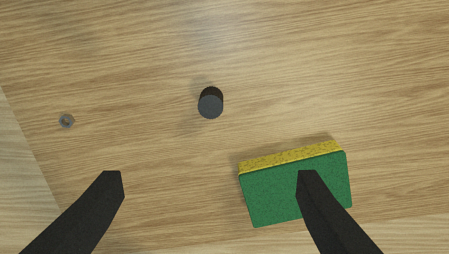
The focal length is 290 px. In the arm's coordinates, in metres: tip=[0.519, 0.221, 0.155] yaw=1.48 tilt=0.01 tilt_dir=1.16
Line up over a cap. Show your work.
Cap: at (210, 102)
Going straight down, the gripper lands at: (215, 109)
Gap right in the image ~ -0.004 m
Gap up in the image ~ 0.007 m
Image right, in the arm's axes = (cos(yaw), sin(yaw)) = (cos(1.48), sin(1.48)) = (0.091, 0.996)
Image up, in the arm's axes = (-sin(yaw), cos(yaw)) = (-0.996, 0.091)
Move = gap right * image right + gap up * image up = -0.004 * (0.091, 0.996) + 0.007 * (-0.996, 0.091) = (-0.007, -0.003) m
Goal = tip + move = (0.519, 0.221) + (-0.007, -0.003) = (0.512, 0.218) m
Distance to move = sqrt((-0.007)**2 + (-0.003)**2) = 0.008 m
Lined up already (within 0.02 m)? 0.008 < 0.02, so yes
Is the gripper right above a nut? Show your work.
Nut: at (64, 123)
Going straight down, the gripper lands at: (215, 109)
Gap right in the image ~ -0.161 m
Gap up in the image ~ -0.024 m
Image right, in the arm's axes = (cos(yaw), sin(yaw)) = (cos(1.48), sin(1.48)) = (0.091, 0.996)
Image up, in the arm's axes = (-sin(yaw), cos(yaw)) = (-0.996, 0.091)
Move = gap right * image right + gap up * image up = -0.161 * (0.091, 0.996) + (-0.024) * (-0.996, 0.091) = (0.009, -0.163) m
Goal = tip + move = (0.519, 0.221) + (0.009, -0.163) = (0.528, 0.058) m
Distance to move = sqrt(0.009**2 + (-0.163)**2) = 0.163 m
Lined up (within 0.02 m)? 0.163 >= 0.02, so no
